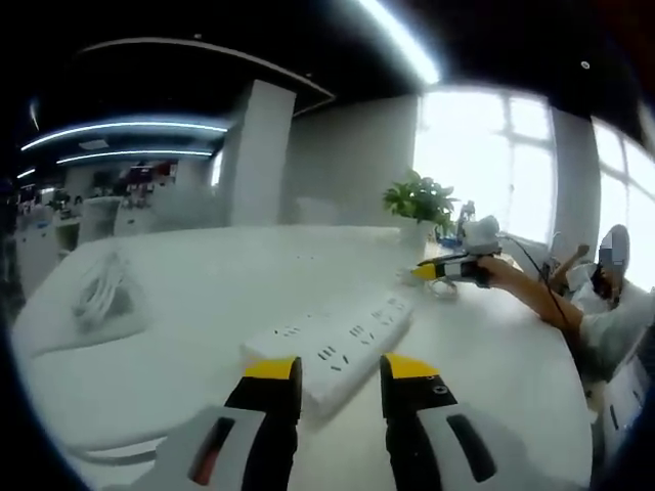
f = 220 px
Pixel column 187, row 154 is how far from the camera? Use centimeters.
It's 354.8 centimeters away.
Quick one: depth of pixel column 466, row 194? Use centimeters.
Roughly 196.0 centimeters.
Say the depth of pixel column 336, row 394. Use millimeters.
133 millimeters, roughly.
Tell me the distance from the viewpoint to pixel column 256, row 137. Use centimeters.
Close to 237.8 centimeters.
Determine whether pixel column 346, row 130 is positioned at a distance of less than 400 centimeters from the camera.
yes
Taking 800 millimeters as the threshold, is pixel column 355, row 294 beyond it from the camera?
no
